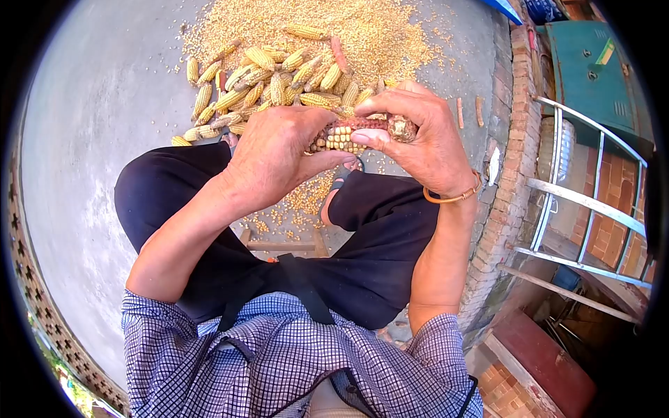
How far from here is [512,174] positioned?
0.796 meters

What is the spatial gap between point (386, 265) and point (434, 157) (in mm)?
228

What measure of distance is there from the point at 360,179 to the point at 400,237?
0.936 feet

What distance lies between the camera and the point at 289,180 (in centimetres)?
18.1

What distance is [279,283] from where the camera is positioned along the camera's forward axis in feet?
1.163

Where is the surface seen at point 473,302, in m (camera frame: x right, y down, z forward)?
(0.829, 0.573, 1.001)

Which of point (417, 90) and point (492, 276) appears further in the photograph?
point (492, 276)

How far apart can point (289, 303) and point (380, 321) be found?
18.1cm

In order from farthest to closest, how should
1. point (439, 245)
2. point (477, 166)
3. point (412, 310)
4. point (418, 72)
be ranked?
point (477, 166), point (418, 72), point (412, 310), point (439, 245)

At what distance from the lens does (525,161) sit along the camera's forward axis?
0.774m

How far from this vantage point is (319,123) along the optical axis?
0.176 metres

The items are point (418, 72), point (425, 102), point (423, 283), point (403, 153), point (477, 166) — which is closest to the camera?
point (425, 102)

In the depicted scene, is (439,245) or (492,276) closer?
(439,245)

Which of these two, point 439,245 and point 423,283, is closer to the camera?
point 439,245

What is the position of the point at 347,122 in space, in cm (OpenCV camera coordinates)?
(1.3, -8.5, 20.7)

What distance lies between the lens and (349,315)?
1.168 feet

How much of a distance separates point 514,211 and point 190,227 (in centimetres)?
126.8

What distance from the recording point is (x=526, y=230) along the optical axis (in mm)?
929

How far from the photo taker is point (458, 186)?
18.2 cm

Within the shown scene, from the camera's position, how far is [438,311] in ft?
0.904

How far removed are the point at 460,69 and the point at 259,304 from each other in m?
1.072

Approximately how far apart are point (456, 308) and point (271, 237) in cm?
62.9

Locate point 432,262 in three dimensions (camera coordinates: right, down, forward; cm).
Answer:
(13.2, 7.5, 26.4)
